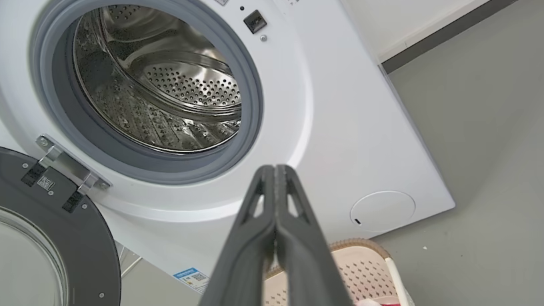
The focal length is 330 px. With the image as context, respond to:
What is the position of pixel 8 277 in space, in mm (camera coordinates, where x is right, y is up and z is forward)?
(-378, -179, 457)

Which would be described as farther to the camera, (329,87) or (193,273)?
(193,273)

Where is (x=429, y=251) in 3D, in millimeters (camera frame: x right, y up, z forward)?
(285, -179, 596)

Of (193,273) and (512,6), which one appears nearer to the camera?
(193,273)

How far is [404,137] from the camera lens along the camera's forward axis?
49.6cm

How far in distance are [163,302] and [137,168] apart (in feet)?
1.927

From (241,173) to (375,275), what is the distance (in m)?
0.286

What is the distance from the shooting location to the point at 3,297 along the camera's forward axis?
447mm

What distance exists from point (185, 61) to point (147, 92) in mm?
141

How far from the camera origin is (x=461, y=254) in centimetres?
55.7

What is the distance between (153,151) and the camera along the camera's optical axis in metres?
0.660

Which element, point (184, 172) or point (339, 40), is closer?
point (339, 40)

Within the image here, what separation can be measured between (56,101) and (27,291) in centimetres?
28.9

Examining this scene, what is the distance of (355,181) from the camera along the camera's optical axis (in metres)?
0.555

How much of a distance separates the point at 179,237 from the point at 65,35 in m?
0.412

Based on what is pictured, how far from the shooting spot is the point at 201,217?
0.638 m

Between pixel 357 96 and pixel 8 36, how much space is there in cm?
48.8

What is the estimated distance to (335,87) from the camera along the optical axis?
17.65 inches

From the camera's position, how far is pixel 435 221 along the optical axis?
0.628m

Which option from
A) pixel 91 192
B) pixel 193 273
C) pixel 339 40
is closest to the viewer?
pixel 339 40

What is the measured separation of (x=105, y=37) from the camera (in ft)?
2.733

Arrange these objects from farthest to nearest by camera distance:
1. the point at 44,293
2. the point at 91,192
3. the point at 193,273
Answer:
the point at 193,273 → the point at 91,192 → the point at 44,293

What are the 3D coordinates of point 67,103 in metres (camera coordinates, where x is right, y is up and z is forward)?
(-0.333, 0.081, 0.530)
